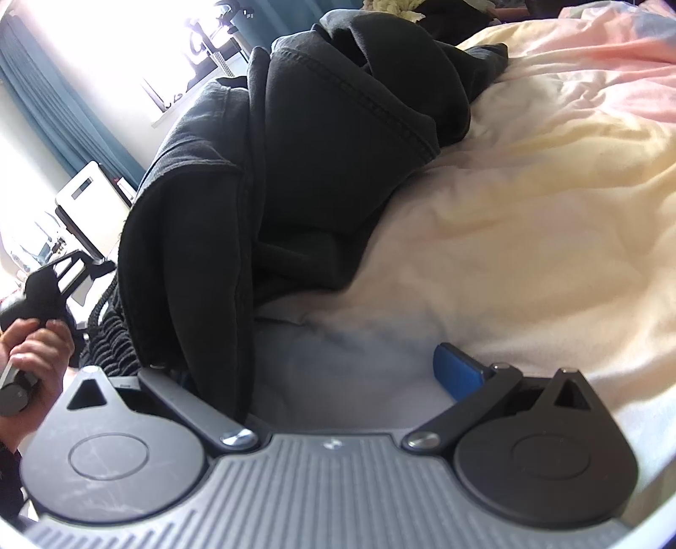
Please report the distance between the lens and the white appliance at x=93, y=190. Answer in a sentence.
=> Seen from the camera, the white appliance at x=93, y=190 lies at a depth of 0.998 meters.
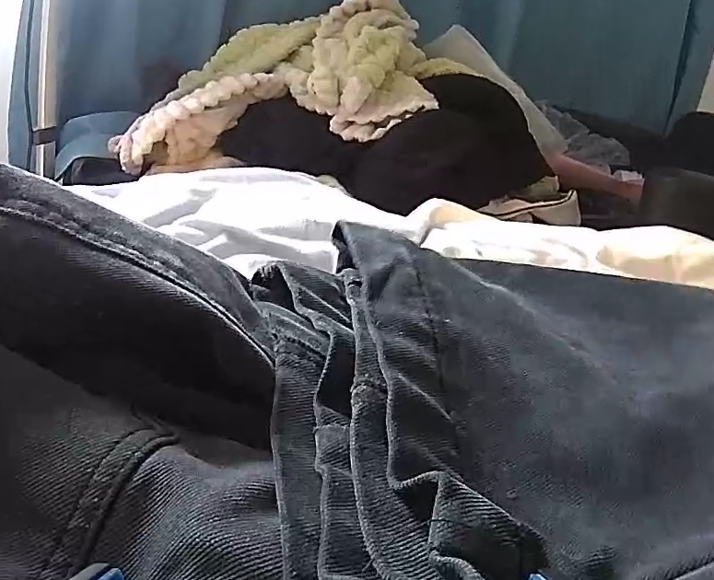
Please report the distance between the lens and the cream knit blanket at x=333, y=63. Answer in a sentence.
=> Seen from the camera, the cream knit blanket at x=333, y=63 lies at a depth of 1.151 meters.
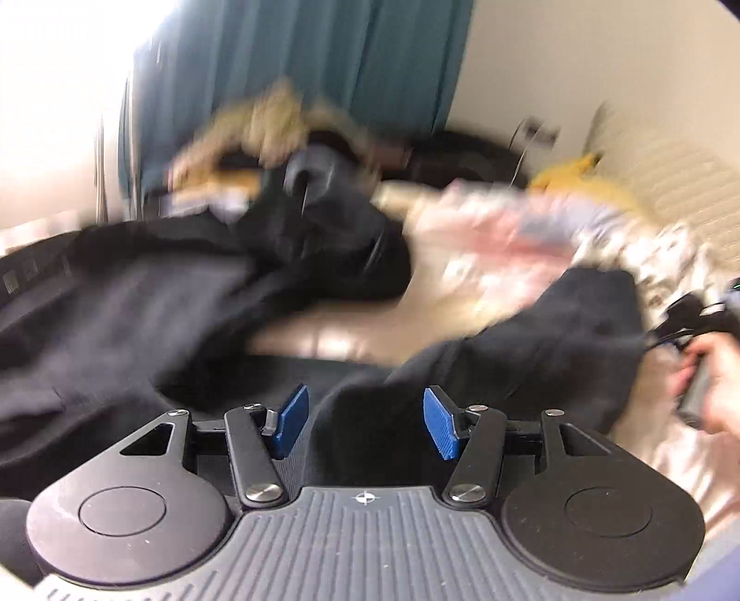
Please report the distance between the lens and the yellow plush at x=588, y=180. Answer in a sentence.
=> Seen from the camera, the yellow plush at x=588, y=180 lies at a depth of 0.833 meters.
